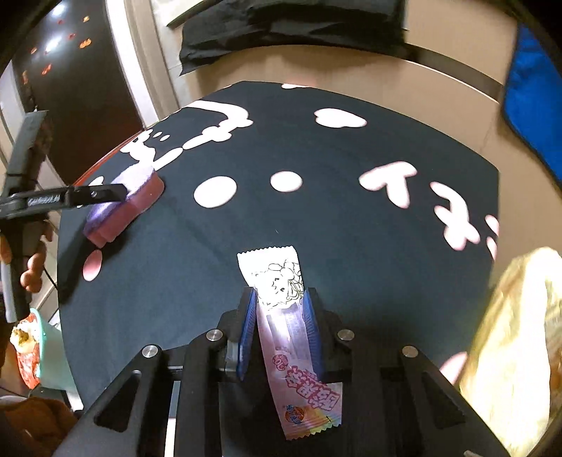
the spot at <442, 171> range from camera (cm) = 18.1
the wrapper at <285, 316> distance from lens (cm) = 11.6
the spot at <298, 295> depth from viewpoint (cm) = 12.1
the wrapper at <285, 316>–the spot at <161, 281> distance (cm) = 10.3
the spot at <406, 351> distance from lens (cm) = 6.4
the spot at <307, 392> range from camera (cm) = 9.2
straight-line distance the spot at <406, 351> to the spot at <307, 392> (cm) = 5.8
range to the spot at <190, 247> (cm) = 16.7
